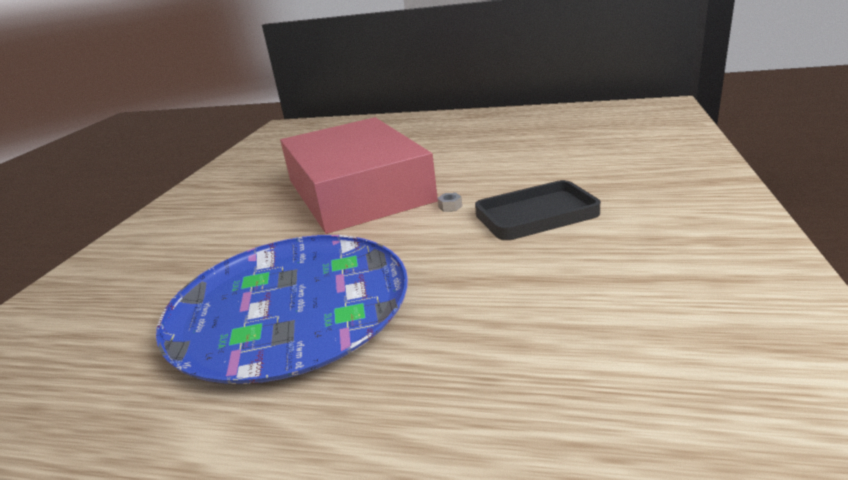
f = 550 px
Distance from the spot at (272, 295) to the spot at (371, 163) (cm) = 20 centimeters
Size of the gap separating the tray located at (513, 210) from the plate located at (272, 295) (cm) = 11 centimeters
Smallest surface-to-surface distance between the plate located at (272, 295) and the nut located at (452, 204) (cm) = 11 centimeters
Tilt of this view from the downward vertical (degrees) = 62°
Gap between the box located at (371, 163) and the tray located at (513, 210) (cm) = 6 centimeters
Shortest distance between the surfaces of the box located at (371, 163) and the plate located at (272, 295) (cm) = 3 centimeters
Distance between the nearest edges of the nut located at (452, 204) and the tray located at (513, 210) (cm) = 3 centimeters
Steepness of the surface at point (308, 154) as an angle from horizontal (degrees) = 0°
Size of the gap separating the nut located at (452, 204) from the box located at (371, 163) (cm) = 1 centimeter
